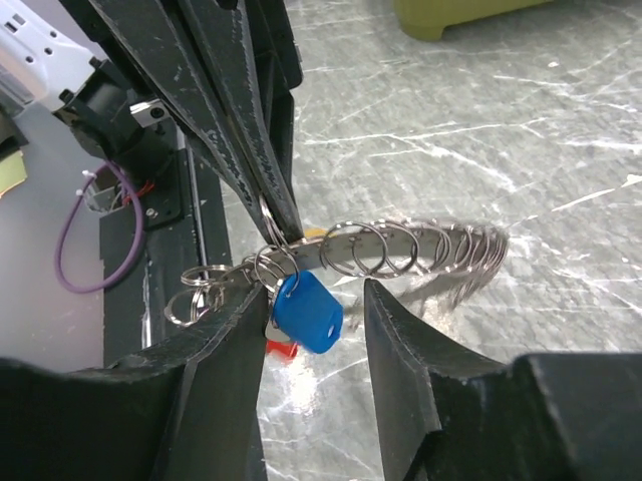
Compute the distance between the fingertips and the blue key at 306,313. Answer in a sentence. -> The gap between the jaw tips and the blue key at 306,313 is about 14 millimeters.
